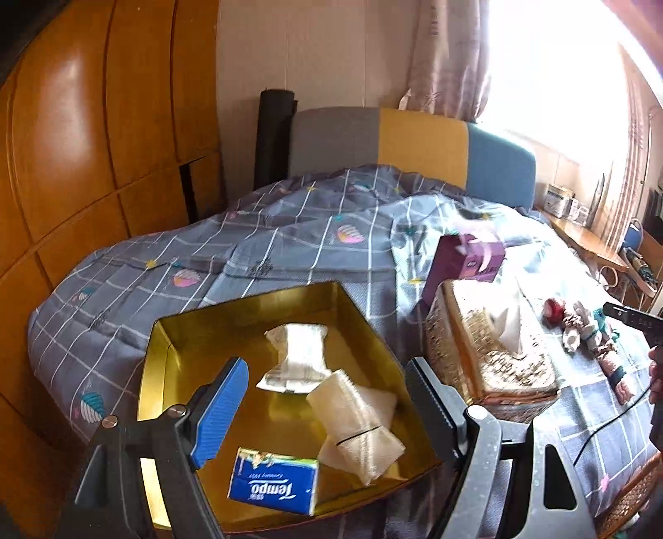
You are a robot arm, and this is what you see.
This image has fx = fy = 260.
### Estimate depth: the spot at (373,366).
0.300 m

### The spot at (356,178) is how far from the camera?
0.821 m

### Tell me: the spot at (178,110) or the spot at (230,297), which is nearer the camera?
The spot at (230,297)

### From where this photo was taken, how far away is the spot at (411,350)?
0.322 m

